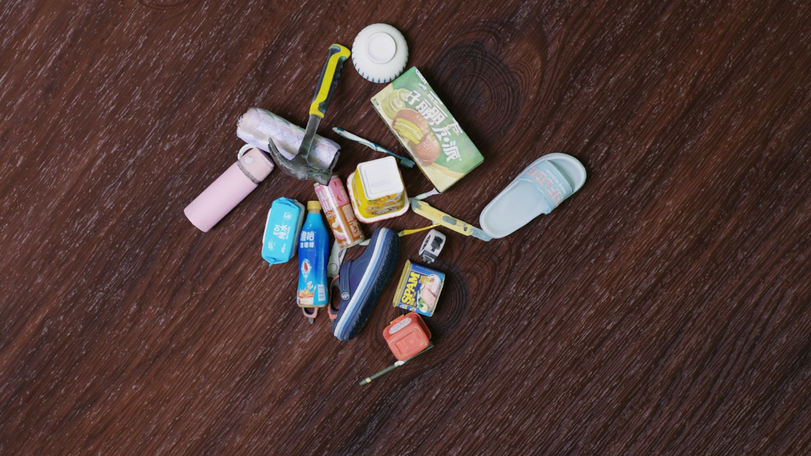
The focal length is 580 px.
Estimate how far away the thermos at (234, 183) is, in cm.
118.9
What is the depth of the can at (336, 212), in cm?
119.5
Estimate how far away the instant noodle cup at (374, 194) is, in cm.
115.3
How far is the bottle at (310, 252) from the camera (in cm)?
120.1
